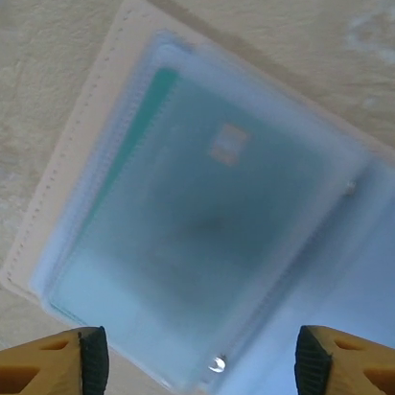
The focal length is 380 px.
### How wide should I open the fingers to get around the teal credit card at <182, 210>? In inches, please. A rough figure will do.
About 2 inches.

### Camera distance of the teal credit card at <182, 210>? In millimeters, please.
It's roughly 116 millimeters from the lens.

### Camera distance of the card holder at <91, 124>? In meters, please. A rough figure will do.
Roughly 0.12 meters from the viewpoint.

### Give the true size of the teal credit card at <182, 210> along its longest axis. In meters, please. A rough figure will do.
I make the teal credit card at <182, 210> about 0.09 meters.

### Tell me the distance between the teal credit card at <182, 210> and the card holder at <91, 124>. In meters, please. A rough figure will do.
0.04 meters

